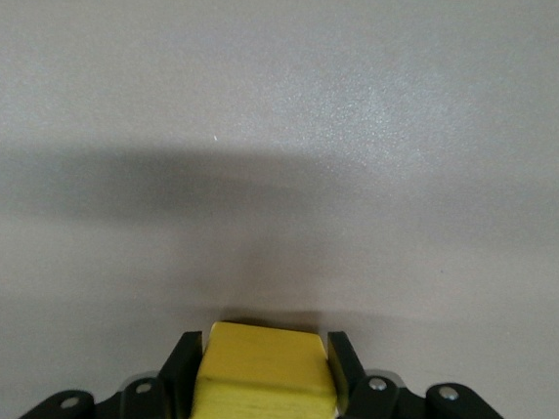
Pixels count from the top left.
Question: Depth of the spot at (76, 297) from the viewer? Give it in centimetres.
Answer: 16.8 centimeters

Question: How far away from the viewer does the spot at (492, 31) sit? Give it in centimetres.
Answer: 15.2 centimeters

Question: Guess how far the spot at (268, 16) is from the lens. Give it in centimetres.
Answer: 15.1 centimeters

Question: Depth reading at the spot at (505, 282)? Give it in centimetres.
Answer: 17.0 centimeters

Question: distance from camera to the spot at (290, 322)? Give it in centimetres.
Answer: 17.2 centimeters

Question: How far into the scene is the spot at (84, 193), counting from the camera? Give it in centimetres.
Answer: 16.1 centimeters

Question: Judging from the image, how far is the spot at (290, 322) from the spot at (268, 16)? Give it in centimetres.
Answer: 13.1 centimeters

